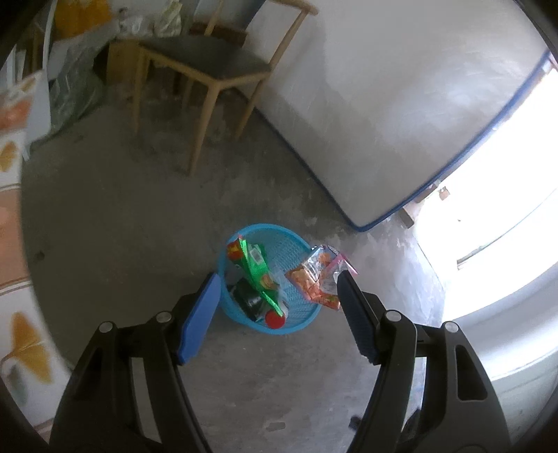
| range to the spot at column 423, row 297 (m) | 1.050 |
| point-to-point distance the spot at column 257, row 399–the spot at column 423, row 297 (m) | 1.127 |
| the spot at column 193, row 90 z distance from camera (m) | 1.030 |
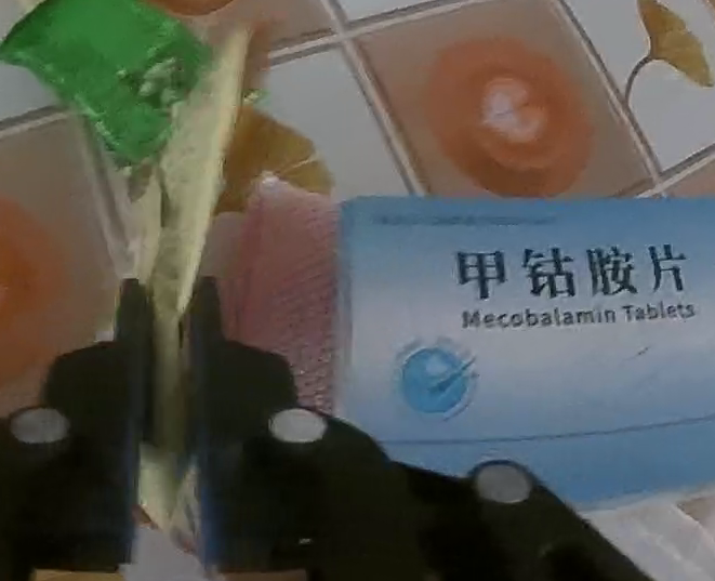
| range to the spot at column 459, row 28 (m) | 0.243 |
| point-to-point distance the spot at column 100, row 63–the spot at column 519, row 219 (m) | 0.131 |
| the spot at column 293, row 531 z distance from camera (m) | 0.075 |
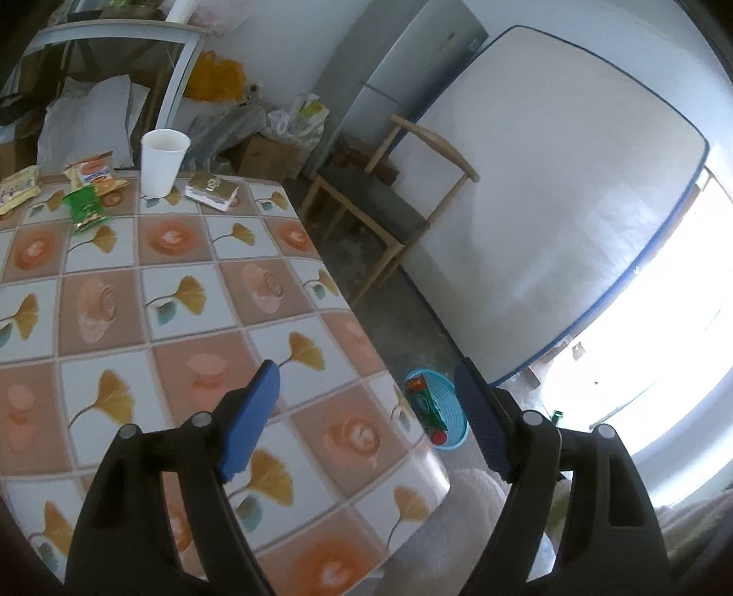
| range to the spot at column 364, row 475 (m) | 0.220 |
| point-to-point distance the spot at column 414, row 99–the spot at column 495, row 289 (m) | 1.340 |
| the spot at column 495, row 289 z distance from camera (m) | 1.248 |
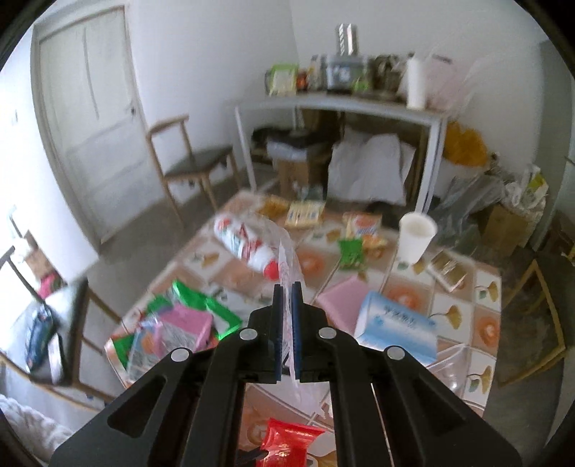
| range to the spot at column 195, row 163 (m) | 1.252 |
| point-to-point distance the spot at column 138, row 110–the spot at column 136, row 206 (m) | 0.849 |
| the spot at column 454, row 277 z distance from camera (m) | 0.327 |
